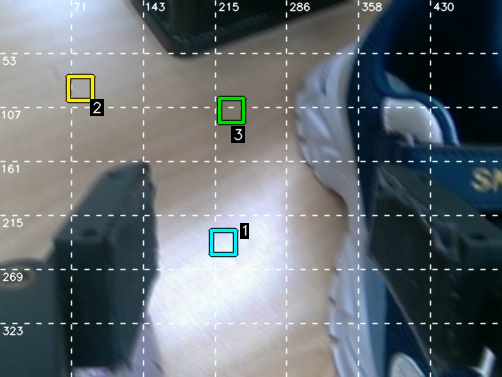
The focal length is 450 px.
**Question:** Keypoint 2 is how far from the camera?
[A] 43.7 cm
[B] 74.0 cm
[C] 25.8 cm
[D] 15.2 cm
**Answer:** C

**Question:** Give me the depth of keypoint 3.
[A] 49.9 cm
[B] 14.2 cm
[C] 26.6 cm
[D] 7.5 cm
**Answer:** C

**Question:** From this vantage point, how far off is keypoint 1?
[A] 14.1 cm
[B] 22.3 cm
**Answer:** B

